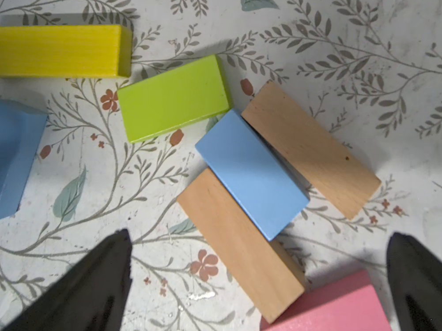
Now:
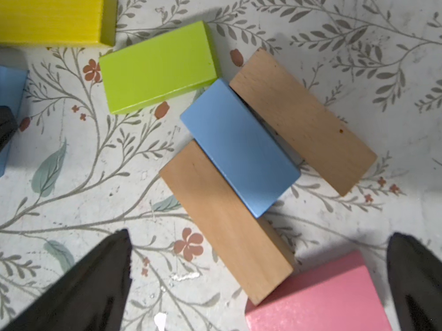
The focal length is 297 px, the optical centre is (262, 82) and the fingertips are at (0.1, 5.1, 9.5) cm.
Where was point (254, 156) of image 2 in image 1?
[265, 182]
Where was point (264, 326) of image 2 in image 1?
out of view
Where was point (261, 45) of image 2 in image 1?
[270, 76]
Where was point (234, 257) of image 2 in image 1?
[248, 277]
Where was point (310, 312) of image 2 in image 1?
[321, 329]
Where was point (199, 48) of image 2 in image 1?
[212, 81]
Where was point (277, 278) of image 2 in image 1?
[289, 297]
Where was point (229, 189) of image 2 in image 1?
[242, 213]
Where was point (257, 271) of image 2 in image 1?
[270, 290]
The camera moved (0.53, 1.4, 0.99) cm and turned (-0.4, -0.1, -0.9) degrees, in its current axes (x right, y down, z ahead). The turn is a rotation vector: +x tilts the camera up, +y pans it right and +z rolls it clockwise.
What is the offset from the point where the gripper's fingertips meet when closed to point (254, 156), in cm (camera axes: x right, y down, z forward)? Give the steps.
Match in image 1: (265, 182)
Lens distortion: small, but non-square pixels can throw off triangulation
Depth ≈ 14.6 cm
Right of the camera ≈ -0.4 cm
Down from the camera ≈ 3.4 cm
Offset = (right, down, depth) − fingertips = (-0.4, 3.4, 14.6) − (0.1, 5.1, 9.5) = (-0.5, -1.7, 5.1) cm
Between the fingers? no
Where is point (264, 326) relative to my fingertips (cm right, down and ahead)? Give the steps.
Match in image 1: out of view, so can't triangulate
Depth ≈ 13.8 cm
Right of the camera ≈ 0.1 cm
Down from the camera ≈ 10.6 cm
Offset = (right, down, depth) − fingertips = (0.1, 10.6, 13.8) − (0.1, 5.1, 9.5) = (0.0, 5.5, 4.3) cm
Between the fingers? no
